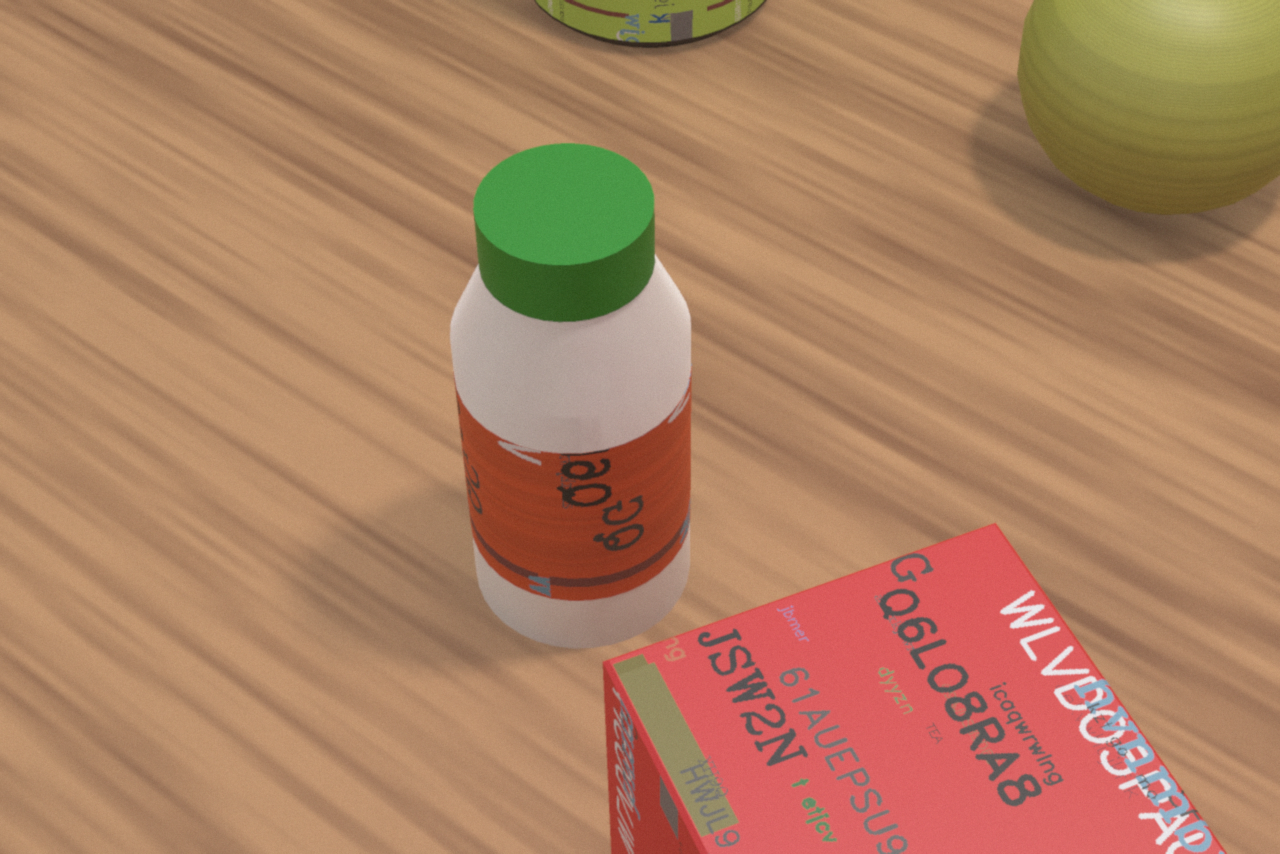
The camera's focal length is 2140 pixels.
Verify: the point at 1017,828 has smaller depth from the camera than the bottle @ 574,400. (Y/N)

Y.

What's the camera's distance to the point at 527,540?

About 0.388 metres.

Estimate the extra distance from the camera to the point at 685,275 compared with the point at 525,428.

About 0.113 metres.

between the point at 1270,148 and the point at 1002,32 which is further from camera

The point at 1002,32.

